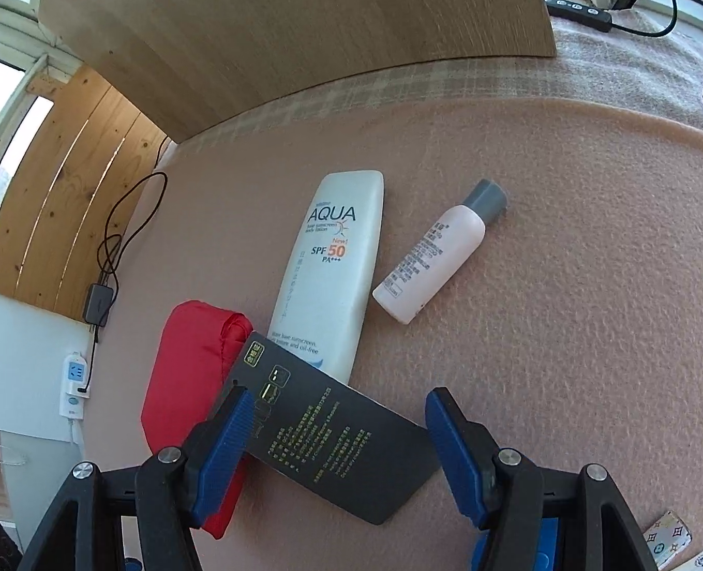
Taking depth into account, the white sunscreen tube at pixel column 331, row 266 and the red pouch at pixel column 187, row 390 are 105 mm apart.
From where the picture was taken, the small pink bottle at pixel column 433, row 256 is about 133 mm away.
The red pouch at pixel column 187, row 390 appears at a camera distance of 152 mm.
